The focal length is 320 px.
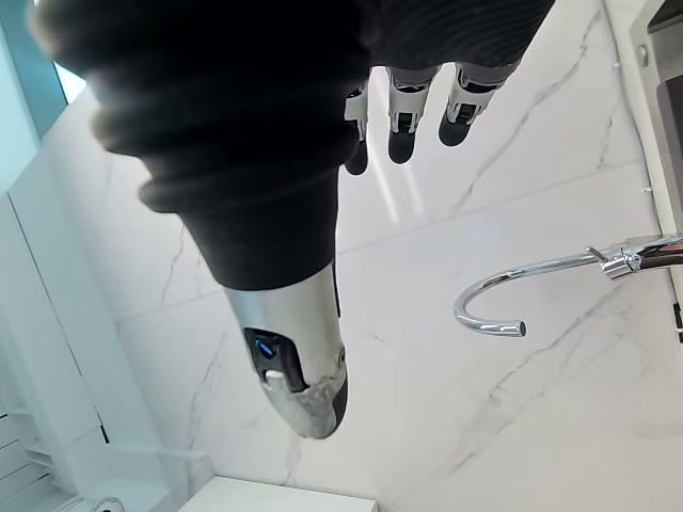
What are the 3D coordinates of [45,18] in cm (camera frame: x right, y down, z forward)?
(-3.1, -2.7, 3.3)

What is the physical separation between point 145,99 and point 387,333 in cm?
56.7

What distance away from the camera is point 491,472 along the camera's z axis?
546 millimetres

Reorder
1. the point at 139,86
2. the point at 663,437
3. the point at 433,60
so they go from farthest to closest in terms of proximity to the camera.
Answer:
the point at 663,437
the point at 433,60
the point at 139,86

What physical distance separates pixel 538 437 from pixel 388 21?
2.058ft

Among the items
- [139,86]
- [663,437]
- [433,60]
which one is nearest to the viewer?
[139,86]

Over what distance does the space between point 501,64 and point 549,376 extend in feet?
1.745

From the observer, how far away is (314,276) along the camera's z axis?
5.4cm

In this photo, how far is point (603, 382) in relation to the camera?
1.467 feet

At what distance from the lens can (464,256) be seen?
1.599 ft

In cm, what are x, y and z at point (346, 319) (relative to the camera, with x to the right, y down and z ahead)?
(2.4, 9.5, 60.4)

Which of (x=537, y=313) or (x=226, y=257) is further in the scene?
(x=537, y=313)

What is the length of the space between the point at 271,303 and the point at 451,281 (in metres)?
0.492

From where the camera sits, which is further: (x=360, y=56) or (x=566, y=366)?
(x=566, y=366)

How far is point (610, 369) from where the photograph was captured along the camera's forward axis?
43.9cm

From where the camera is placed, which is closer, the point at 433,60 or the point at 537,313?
the point at 433,60

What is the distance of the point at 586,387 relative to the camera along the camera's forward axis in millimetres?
458

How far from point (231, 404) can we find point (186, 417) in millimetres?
203

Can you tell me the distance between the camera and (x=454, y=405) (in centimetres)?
55.1

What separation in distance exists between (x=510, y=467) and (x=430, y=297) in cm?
31.5

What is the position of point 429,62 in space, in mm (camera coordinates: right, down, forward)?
(20, -42, 65)

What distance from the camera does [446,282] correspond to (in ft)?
1.671

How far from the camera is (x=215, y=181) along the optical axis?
0.137 ft
